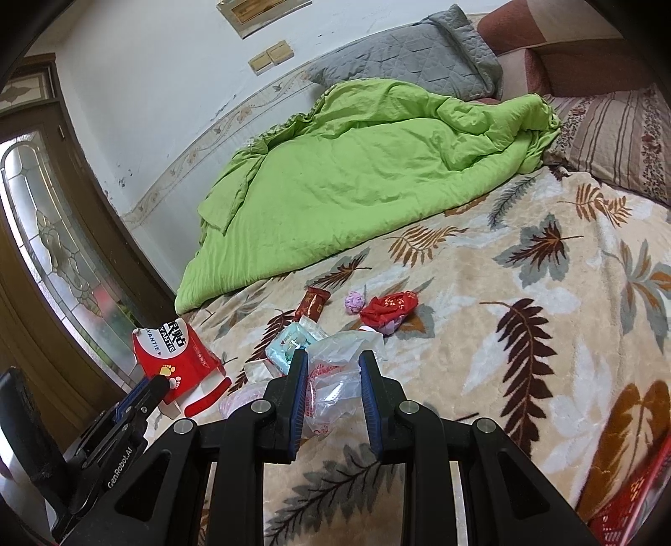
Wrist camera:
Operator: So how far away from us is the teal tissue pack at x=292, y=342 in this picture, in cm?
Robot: 28.9 cm
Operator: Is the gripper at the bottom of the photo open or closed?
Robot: It is open.
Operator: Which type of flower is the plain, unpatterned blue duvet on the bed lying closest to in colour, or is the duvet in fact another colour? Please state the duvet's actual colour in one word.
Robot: Green.
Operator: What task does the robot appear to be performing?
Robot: Picking up litter from the bed.
